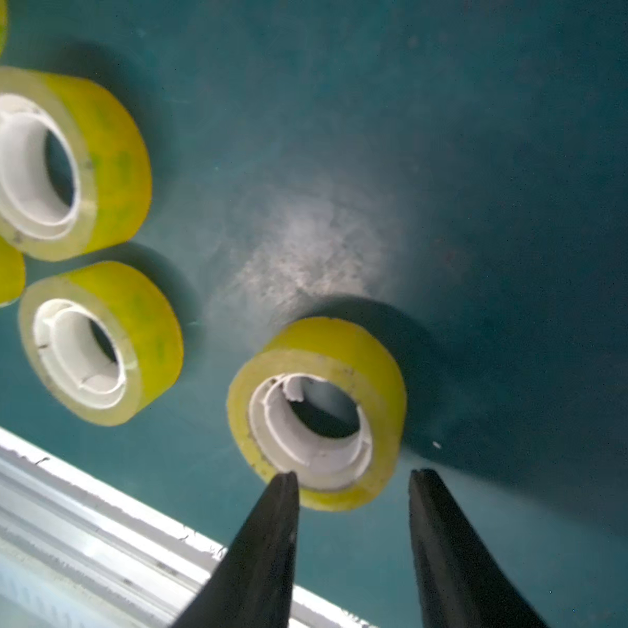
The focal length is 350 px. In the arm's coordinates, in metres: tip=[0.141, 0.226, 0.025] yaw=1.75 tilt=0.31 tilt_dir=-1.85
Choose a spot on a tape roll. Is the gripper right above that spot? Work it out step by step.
Tape roll: at (20, 108)
Where the gripper would land: (345, 506)
Offset right in the image ≈ -0.090 m
Offset up in the image ≈ 0.094 m
Image right, in the arm's axes = (cos(yaw), sin(yaw)) = (cos(1.75), sin(1.75)) = (-0.178, 0.984)
Image up, in the arm's axes = (-sin(yaw), cos(yaw)) = (-0.984, -0.178)
Move = offset right × image right + offset up × image up = -0.090 × (-0.178, 0.984) + 0.094 × (-0.984, -0.178) = (-0.076, -0.105) m
Goal = tip + move = (0.141, 0.226) + (-0.076, -0.105) = (0.065, 0.121) m
Length of the move = √((-0.076)² + (-0.105)²) = 0.130 m
Lined up (within 0.02 m)? 0.130 ≥ 0.02, so no
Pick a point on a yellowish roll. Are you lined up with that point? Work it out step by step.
Yellowish roll: at (323, 349)
Where the gripper would land: (345, 506)
Offset right in the image ≈ -0.007 m
Offset up in the image ≈ 0.042 m
Image right, in the arm's axes = (cos(yaw), sin(yaw)) = (cos(1.75), sin(1.75)) = (-0.178, 0.984)
Image up, in the arm's axes = (-sin(yaw), cos(yaw)) = (-0.984, -0.178)
Move = offset right × image right + offset up × image up = -0.007 × (-0.178, 0.984) + 0.042 × (-0.984, -0.178) = (-0.040, -0.014) m
Goal = tip + move = (0.141, 0.226) + (-0.040, -0.014) = (0.101, 0.212) m
Length of the move = √((-0.040)² + (-0.014)²) = 0.042 m
Lined up (within 0.02 m)? 0.042 ≥ 0.02, so no
